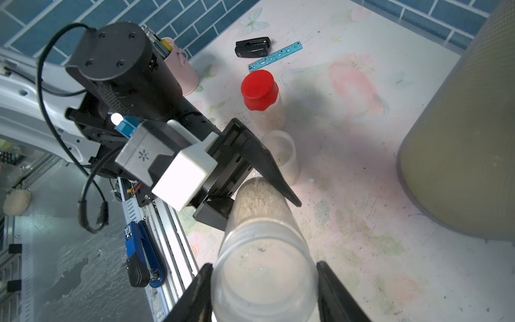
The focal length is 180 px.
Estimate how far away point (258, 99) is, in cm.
33.6
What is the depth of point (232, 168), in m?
0.19
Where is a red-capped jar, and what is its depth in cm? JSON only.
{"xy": [260, 88], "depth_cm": 33.7}
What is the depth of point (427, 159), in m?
0.25
